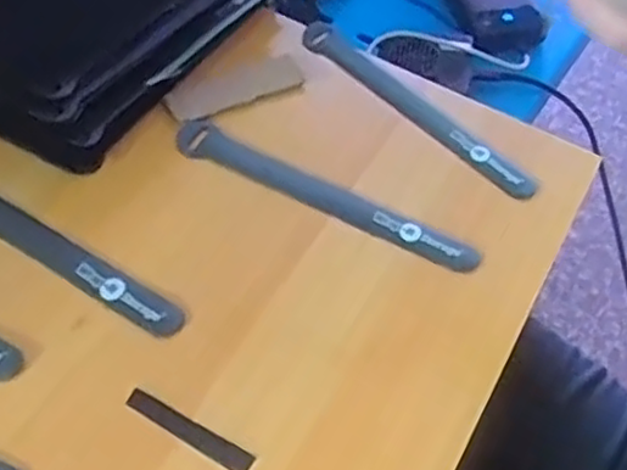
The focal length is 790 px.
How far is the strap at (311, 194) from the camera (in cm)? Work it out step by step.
Edges: (179, 131), (480, 262)
Physical size ~ 19.6 cm
Size in the image = sqrt((480 - 179)**2 + (262 - 131)**2) = 328 px
Depth = focal length * physical size / size in the image = 790 * 19.6 / 328 = 47.2 cm
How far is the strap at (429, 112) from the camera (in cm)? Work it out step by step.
Edges: (307, 28), (535, 193)
Physical size ~ 18.7 cm
Size in the image = sqrt((535 - 307)**2 + (193 - 28)**2) = 281 px
Depth = focal length * physical size / size in the image = 790 * 18.7 / 281 = 52.6 cm
